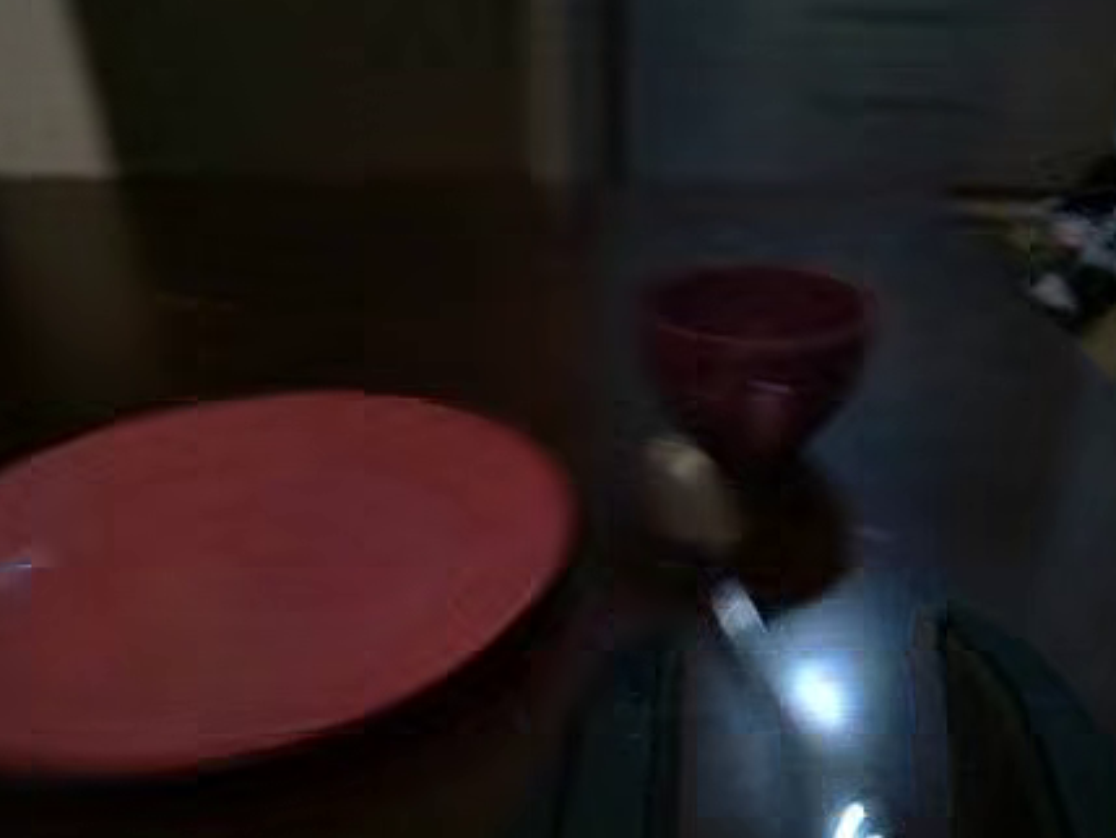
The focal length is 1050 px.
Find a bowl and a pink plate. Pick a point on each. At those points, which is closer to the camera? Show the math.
Bowl: pixel (781, 383), depth ≈ 38.5 cm
Pink plate: pixel (186, 589), depth ≈ 32.5 cm
Comparison: 32.5 < 38.5
Answer: pink plate
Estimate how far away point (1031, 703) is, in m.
0.088
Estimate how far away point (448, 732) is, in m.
0.274
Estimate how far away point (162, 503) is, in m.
0.365
